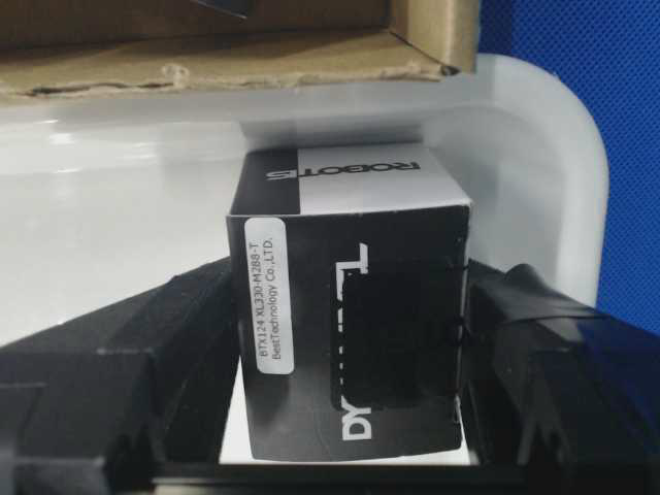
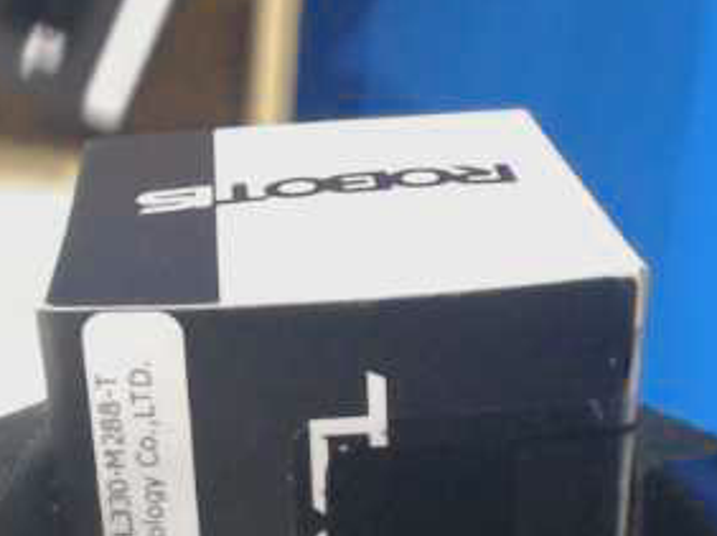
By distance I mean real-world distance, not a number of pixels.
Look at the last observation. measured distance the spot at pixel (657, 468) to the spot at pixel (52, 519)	4.9 centimetres.
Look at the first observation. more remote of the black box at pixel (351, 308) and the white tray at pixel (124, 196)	The white tray.
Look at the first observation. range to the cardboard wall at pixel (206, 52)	13.0 centimetres.
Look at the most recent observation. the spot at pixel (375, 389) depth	12.3 centimetres.
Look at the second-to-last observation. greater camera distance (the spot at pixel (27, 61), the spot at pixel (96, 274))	The spot at pixel (96, 274).
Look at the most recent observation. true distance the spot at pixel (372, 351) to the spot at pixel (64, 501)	2.6 centimetres.
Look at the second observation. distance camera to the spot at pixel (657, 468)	12.5 centimetres.
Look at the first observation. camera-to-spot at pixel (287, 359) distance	12.6 centimetres.
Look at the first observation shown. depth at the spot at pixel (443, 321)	12.2 centimetres.
